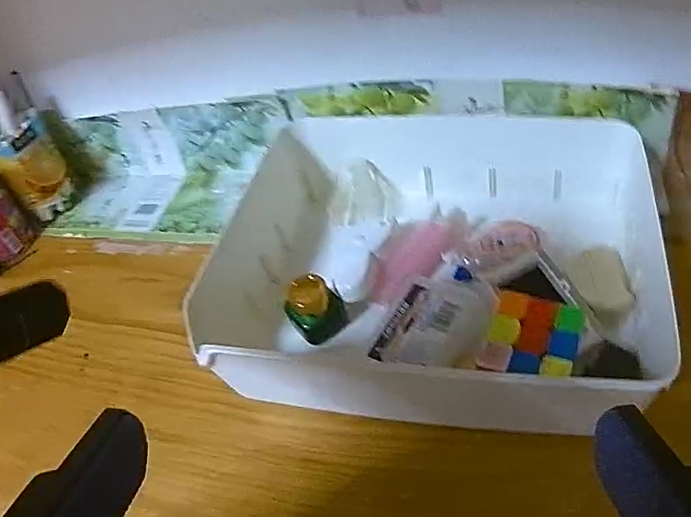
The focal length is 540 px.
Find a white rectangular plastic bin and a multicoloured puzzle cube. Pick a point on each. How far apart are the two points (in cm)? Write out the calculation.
White rectangular plastic bin: at (575, 180), depth ≈ 45.0 cm
Multicoloured puzzle cube: at (537, 334), depth ≈ 30.0 cm
Difference across the image ≈ 14.0 cm
Depth difference = 45.0 - 30.0 = 15.0 cm
Total distance = sqrt(difference across the image^2 + depth difference^2) = sqrt(14.0^2 + 15.0^2) = 20.5 cm
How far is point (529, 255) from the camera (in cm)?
40.2
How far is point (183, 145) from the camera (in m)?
0.58
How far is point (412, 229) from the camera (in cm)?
46.5
